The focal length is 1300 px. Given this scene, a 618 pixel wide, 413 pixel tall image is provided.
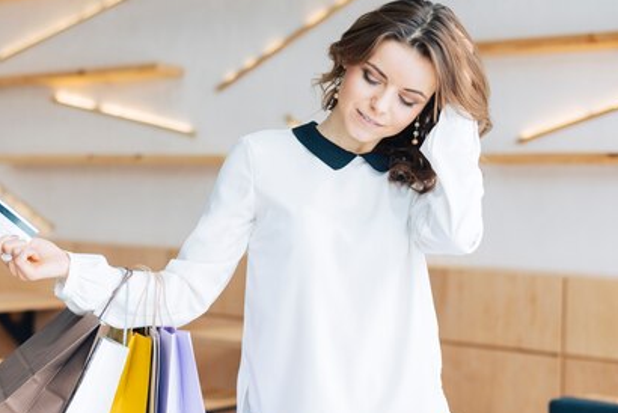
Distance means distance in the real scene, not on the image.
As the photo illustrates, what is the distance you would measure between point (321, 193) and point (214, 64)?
373 centimetres

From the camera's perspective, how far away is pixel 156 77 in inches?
221

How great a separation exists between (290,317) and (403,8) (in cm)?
42

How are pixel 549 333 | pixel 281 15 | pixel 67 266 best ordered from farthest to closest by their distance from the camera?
pixel 281 15 > pixel 549 333 > pixel 67 266

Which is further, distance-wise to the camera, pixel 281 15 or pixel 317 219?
pixel 281 15

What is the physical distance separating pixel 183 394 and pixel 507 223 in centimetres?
291

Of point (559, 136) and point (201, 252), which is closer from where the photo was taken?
point (201, 252)

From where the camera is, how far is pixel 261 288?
1.71 meters

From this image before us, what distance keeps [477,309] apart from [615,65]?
942 mm

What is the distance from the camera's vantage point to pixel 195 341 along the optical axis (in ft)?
16.7

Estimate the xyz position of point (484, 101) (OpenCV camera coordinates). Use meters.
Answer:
(0.23, -0.14, 1.74)

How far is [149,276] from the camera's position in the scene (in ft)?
5.60

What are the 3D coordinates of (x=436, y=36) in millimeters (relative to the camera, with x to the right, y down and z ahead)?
(162, -216, 1677)

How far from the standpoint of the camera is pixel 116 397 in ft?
5.68

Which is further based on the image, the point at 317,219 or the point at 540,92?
the point at 540,92

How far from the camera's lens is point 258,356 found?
67.0 inches

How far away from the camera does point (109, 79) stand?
574cm

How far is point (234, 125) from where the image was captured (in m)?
5.29

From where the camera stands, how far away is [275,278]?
1696 millimetres

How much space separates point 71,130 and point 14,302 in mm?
865

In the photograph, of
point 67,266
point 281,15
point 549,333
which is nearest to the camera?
point 67,266

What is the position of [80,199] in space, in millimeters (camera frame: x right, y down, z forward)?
(-1053, -32, 5967)

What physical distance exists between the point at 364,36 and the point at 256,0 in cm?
358
